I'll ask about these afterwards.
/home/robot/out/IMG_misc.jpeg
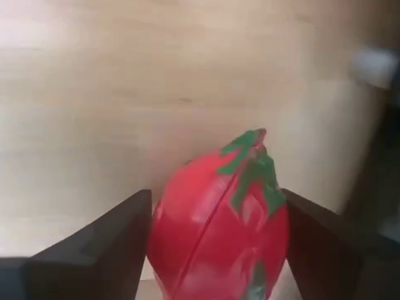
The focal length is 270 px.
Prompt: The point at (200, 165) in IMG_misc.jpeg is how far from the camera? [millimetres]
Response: 86 mm

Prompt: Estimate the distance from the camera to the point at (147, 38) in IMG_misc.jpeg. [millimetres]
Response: 83 mm

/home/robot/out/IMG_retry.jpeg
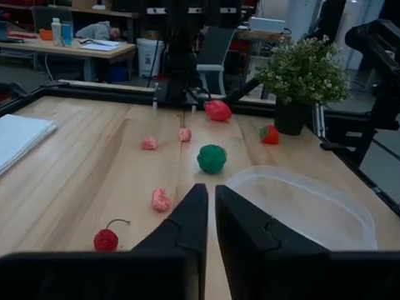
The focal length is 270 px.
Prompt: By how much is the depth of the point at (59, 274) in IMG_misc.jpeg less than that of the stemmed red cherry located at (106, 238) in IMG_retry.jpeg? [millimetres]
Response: 248 mm

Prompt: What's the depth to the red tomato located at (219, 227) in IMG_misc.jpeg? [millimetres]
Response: 75 mm

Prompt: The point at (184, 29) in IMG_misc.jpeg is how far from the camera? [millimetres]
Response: 83 mm

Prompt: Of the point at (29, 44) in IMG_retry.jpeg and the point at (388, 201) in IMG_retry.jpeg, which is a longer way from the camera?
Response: the point at (29, 44) in IMG_retry.jpeg

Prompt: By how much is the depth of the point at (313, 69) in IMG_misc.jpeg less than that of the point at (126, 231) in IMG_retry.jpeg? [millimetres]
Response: 226 mm

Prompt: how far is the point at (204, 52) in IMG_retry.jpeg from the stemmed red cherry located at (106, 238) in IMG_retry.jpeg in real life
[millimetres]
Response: 1850 mm

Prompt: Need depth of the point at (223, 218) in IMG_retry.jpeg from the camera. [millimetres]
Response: 92 mm

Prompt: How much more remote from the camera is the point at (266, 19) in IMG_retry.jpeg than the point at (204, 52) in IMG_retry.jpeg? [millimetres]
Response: 495 mm

